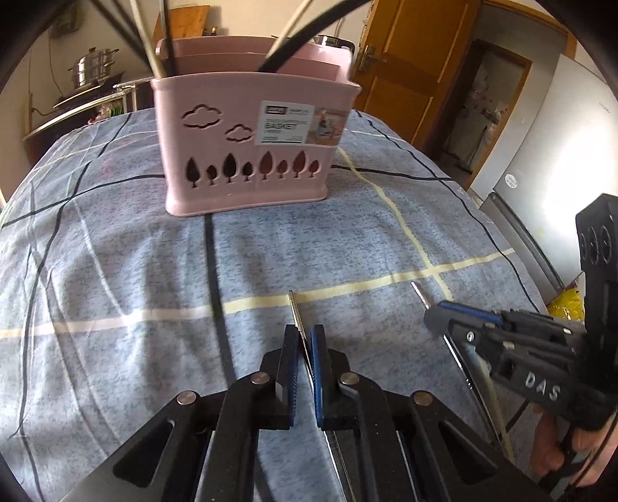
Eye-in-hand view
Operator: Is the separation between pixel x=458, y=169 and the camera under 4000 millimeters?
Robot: yes
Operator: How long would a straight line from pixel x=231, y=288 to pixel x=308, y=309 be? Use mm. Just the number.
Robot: 48
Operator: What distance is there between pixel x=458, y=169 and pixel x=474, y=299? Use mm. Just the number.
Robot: 3696
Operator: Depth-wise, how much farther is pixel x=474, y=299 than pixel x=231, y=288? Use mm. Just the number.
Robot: 39
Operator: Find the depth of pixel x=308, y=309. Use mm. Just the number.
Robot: 140
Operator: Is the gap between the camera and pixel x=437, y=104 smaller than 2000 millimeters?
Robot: yes
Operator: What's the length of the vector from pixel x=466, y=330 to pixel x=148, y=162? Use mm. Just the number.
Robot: 321
